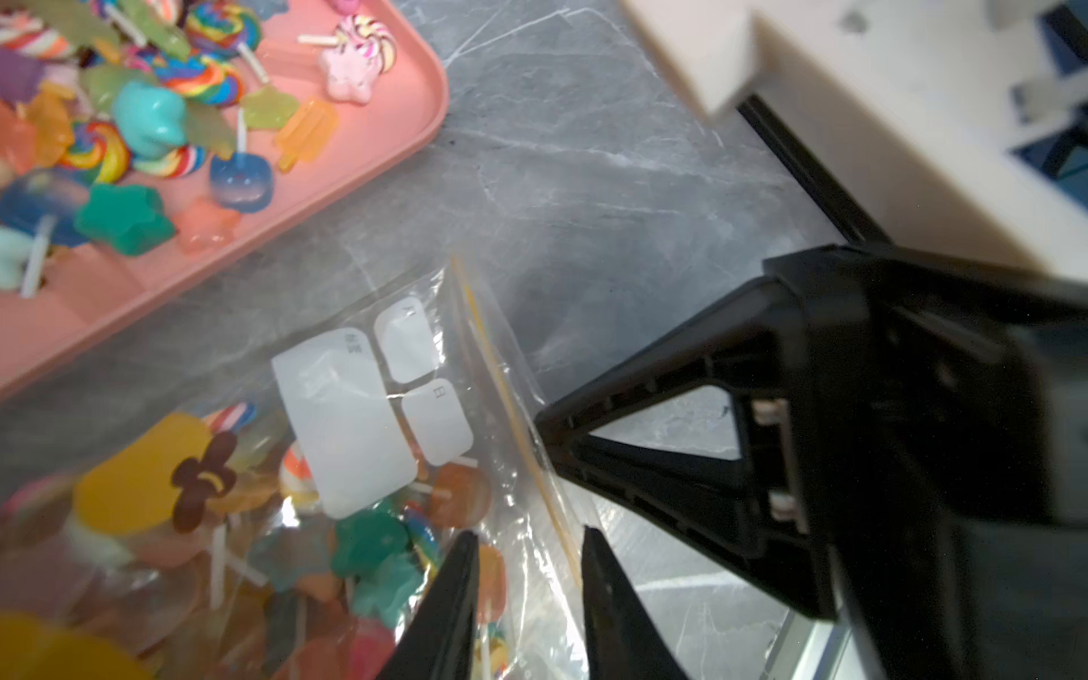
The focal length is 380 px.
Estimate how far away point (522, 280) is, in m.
0.177
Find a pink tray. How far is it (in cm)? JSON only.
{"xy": [103, 289], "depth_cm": 12.4}
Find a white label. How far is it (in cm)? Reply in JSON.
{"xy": [436, 419], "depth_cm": 14.8}
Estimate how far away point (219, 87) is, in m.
0.146
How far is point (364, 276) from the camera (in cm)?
15.6
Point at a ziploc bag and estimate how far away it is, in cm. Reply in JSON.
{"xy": [239, 548], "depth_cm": 10.3}
